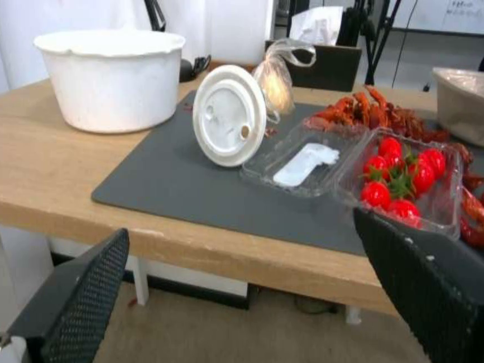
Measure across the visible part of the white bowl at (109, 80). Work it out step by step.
Real size ≈ 18.8 cm
Edges: (51, 82), (179, 79)
Size in the image = √((179 − 51)² + (82 − 79)²) = 128 px
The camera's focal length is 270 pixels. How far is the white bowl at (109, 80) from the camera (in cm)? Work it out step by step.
Distance from the camera = focal length × real size ÷ size in the image = 270 × 18.8 ÷ 128 = 39.7 cm
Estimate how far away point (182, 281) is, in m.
1.24
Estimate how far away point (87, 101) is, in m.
0.39
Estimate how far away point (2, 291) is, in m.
0.53
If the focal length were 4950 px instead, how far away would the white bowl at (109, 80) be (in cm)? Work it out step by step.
Distance from the camera = focal length × real size ÷ size in the image = 4950 × 18.8 ÷ 128 = 727.0 cm
